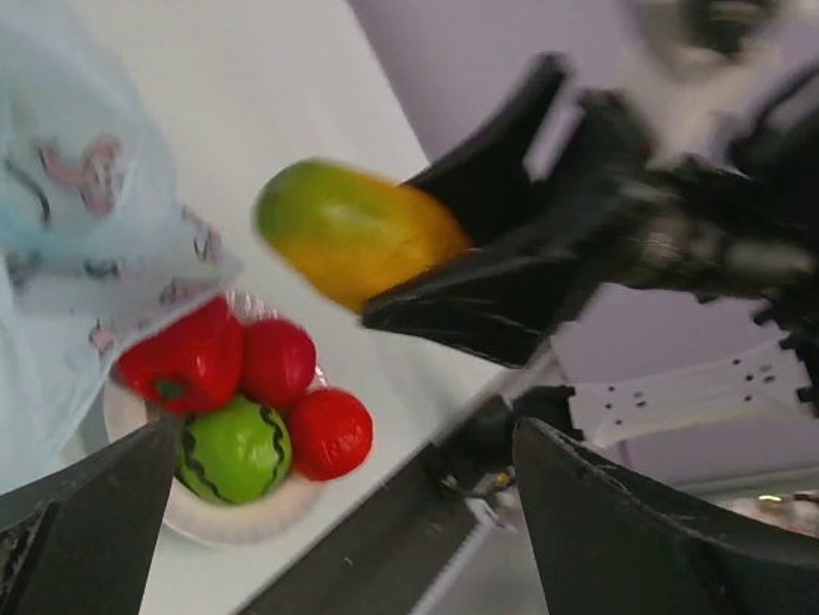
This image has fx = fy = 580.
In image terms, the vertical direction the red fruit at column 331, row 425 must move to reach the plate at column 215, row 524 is down.
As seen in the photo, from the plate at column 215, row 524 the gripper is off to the right.
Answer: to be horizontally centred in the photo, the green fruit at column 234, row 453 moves right.
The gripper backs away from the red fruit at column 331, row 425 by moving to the right.
